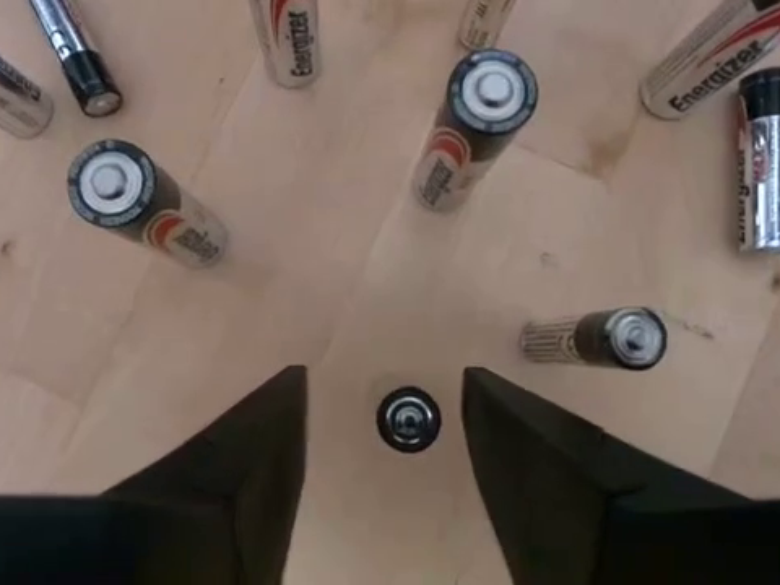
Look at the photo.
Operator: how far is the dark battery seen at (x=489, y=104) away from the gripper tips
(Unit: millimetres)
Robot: Close to 58 millimetres.
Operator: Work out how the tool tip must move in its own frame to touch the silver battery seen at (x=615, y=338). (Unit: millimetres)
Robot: The fingertips need to go 32 millimetres to the right, 21 millimetres up and 21 millimetres back.
